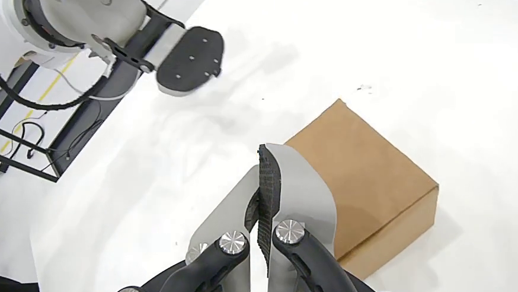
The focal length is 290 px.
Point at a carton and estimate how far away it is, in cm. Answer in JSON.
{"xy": [379, 173], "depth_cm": 16.8}
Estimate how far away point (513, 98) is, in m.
0.204
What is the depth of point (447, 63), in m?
0.240
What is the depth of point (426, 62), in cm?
25.1
